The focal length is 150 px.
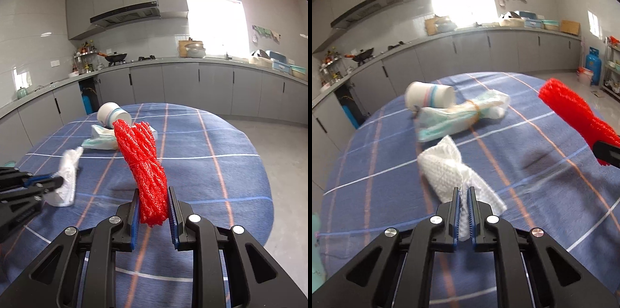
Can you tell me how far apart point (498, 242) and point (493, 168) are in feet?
0.380

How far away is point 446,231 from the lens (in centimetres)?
7.2

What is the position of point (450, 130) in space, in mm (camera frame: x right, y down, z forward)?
(-24, -35, 217)

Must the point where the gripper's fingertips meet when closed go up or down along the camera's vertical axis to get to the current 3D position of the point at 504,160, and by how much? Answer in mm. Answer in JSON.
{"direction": "up", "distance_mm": 29}

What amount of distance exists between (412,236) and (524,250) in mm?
61

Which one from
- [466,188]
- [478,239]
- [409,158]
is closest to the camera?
[478,239]

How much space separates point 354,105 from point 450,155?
73.42 inches

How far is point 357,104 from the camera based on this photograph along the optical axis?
4.376 feet

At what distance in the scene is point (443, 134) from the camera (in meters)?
0.217

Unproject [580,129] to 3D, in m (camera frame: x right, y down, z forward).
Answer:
(0.112, -0.024, 0.109)

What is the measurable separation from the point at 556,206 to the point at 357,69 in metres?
1.874

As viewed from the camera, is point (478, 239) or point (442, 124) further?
point (442, 124)

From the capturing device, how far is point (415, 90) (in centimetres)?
26.2

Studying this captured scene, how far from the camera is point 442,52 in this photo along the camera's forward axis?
51.86 inches

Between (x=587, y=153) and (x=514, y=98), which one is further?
(x=514, y=98)

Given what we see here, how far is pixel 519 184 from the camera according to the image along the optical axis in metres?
0.151

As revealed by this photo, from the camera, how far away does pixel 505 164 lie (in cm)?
17.4

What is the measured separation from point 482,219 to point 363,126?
380 mm

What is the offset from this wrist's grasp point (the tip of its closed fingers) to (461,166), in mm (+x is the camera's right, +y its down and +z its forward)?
(0, -24, 5)

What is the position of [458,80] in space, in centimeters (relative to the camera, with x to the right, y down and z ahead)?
(-2.1, -20.9, 38.0)

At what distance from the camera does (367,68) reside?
1116 mm

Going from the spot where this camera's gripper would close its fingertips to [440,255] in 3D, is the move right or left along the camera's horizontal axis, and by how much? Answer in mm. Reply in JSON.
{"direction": "left", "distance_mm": 20}

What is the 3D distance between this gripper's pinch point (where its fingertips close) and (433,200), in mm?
46

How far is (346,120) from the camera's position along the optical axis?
39.20 inches

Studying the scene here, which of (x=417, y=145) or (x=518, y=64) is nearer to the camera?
(x=417, y=145)

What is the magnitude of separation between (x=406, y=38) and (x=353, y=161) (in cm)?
208.1

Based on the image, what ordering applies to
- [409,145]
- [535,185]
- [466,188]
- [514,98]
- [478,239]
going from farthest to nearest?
[514,98], [409,145], [535,185], [466,188], [478,239]
